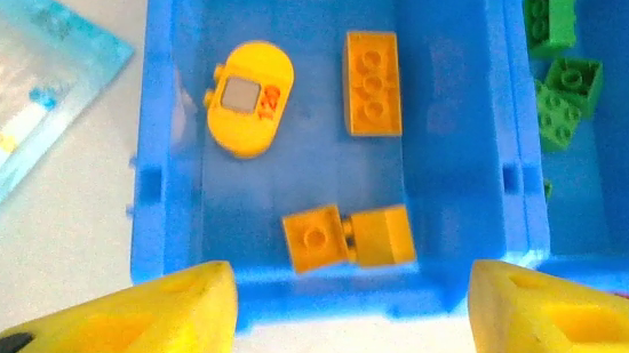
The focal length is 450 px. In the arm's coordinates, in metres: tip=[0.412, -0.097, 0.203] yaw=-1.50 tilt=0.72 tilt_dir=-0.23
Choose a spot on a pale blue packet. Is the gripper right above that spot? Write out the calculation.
Pale blue packet: at (30, 112)
Going straight down, the gripper lands at: (275, 245)
Gap right in the picture ≈ -0.136 m
Gap up in the picture ≈ 0.073 m
Picture right, in the arm's axes = (cos(yaw), sin(yaw)) = (cos(-1.50), sin(-1.50)) = (0.071, -0.997)
Picture up, in the arm's axes = (-sin(yaw), cos(yaw)) = (0.997, 0.071)
Move = gap right × picture right + gap up × picture up = -0.136 × (0.071, -0.997) + 0.073 × (0.997, 0.071) = (0.063, 0.141) m
New position = tip + move = (0.412, -0.097) + (0.063, 0.141) = (0.475, 0.044) m
Distance to move = √(0.063² + 0.141²) = 0.154 m
Lined up (within 0.02 m)? 0.154 ≥ 0.02, so no
